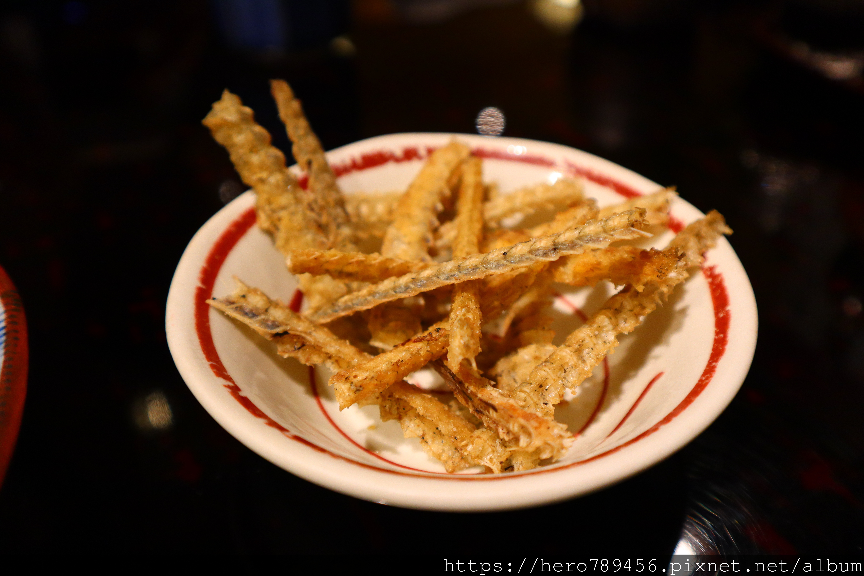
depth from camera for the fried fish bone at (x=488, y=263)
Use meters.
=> Approx. 0.158 m
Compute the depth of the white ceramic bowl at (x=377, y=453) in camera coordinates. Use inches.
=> Approx. 7.1 in
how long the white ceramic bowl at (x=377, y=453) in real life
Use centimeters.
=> Approx. 14.5 cm
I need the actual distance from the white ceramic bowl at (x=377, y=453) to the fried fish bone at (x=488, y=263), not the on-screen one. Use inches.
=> Approx. 2.4 in
